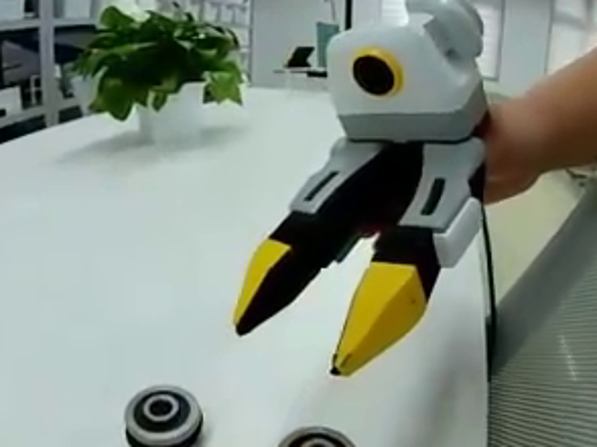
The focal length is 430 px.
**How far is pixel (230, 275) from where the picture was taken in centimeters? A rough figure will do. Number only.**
37

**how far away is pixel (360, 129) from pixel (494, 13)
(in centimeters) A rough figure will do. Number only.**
554

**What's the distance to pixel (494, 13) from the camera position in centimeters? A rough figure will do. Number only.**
449

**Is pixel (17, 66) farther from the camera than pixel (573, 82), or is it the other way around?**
pixel (17, 66)

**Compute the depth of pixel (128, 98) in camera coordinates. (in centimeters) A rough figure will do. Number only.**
79

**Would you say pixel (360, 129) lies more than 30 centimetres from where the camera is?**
no

